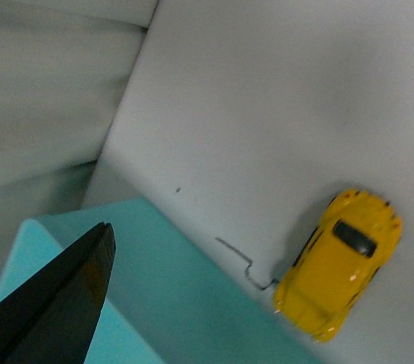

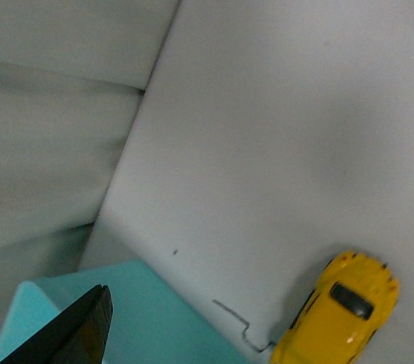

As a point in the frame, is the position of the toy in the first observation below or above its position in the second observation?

Above

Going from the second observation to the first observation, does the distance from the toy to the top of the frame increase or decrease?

Decrease

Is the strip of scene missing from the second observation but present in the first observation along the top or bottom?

Bottom

